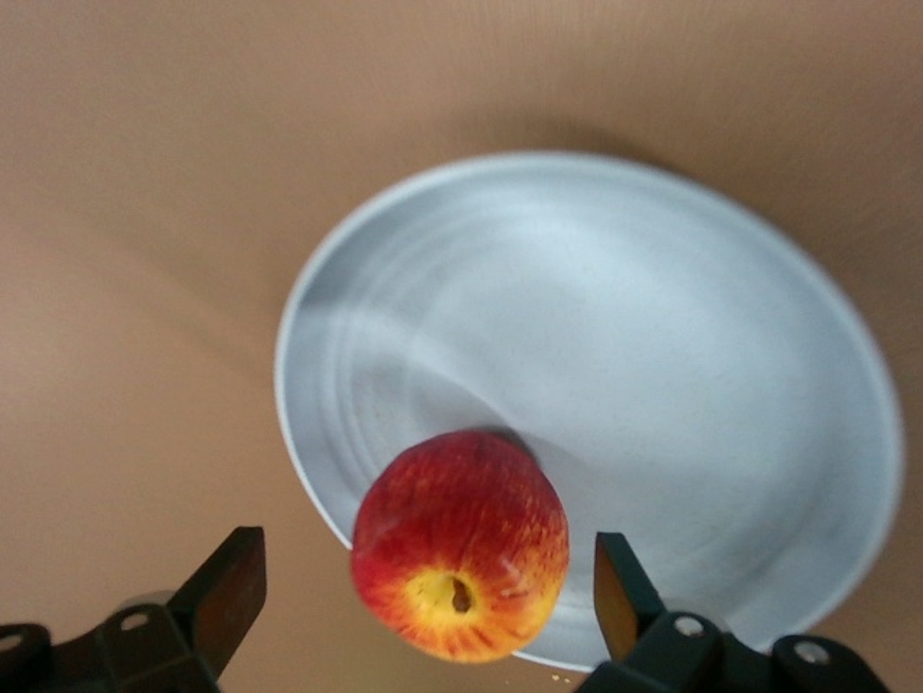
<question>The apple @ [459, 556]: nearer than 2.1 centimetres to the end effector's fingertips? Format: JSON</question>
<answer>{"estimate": true}</answer>
